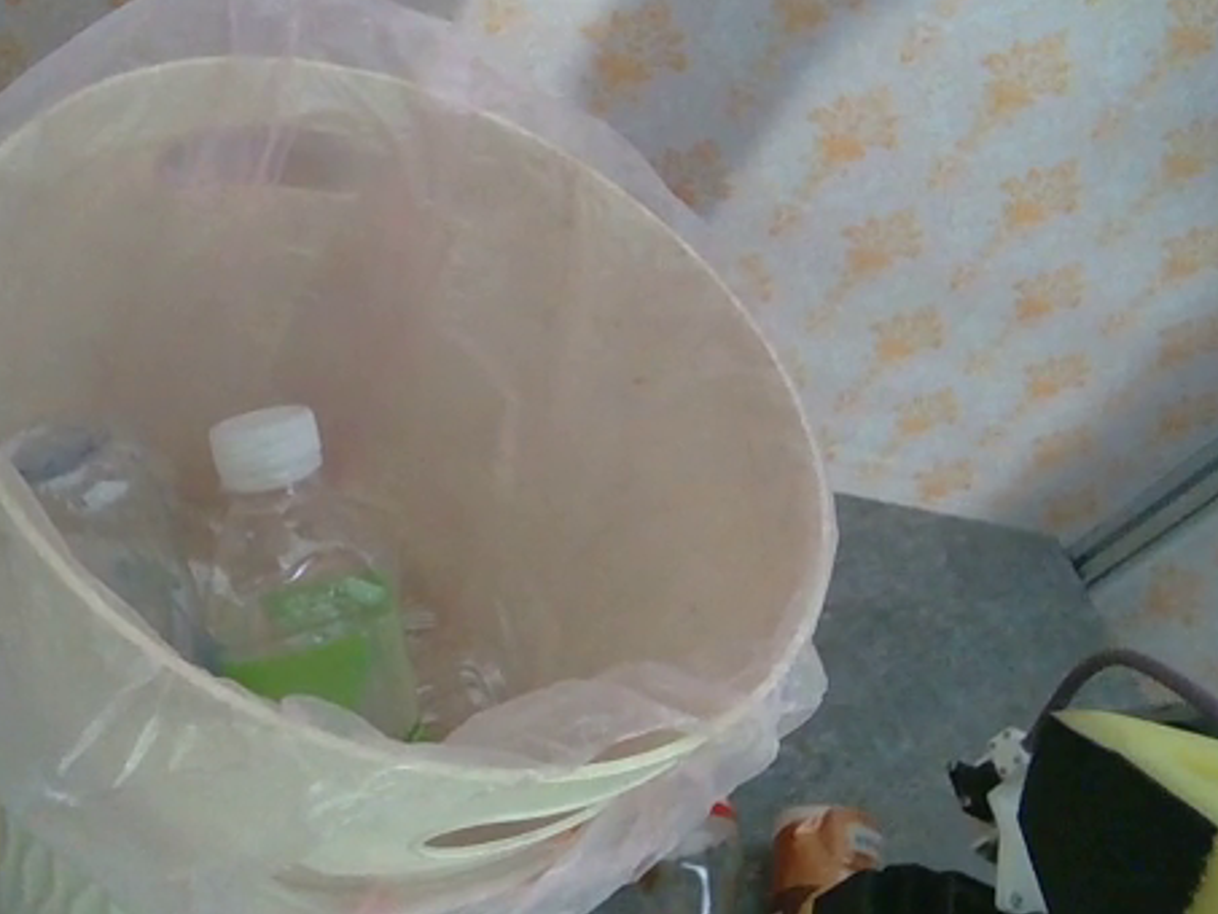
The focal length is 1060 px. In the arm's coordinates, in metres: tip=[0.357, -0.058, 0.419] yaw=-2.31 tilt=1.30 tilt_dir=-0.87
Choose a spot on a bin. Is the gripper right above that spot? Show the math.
Bin: at (450, 401)
Where the gripper would land: below the image
Offset right in the image ≈ 0.080 m
Offset up in the image ≈ 0.289 m
Image right, in the arm's axes = (cos(yaw), sin(yaw)) = (cos(-2.31), sin(-2.31)) = (-0.674, -0.739)
Image up, in the arm's axes = (-sin(yaw), cos(yaw)) = (0.739, -0.674)
Move = offset right * image right + offset up * image up = 0.080 * (-0.674, -0.739) + 0.289 * (0.739, -0.674) = (0.160, -0.254) m
New position = tip + move = (0.357, -0.058) + (0.160, -0.254) = (0.517, -0.312) m
Length of the move = sqrt(0.160^2 + (-0.254)^2) = 0.300 m
Lined up (within 0.02 m)? 0.300 >= 0.02, so no
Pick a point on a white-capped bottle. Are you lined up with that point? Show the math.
White-capped bottle: at (302, 592)
Where the gripper would land: below the image
Offset right in the image ≈ 0.020 m
Offset up in the image ≈ 0.144 m
Image right, in the arm's axes = (cos(yaw), sin(yaw)) = (cos(-2.31), sin(-2.31)) = (-0.674, -0.739)
Image up, in the arm's axes = (-sin(yaw), cos(yaw)) = (0.739, -0.674)
Move = offset right * image right + offset up * image up = 0.020 * (-0.674, -0.739) + 0.144 * (0.739, -0.674) = (0.093, -0.112) m
New position = tip + move = (0.357, -0.058) + (0.093, -0.112) = (0.450, -0.170) m
Length of the move = sqrt(0.093^2 + (-0.112)^2) = 0.146 m
Lined up (within 0.02 m)? 0.146 >= 0.02, so no
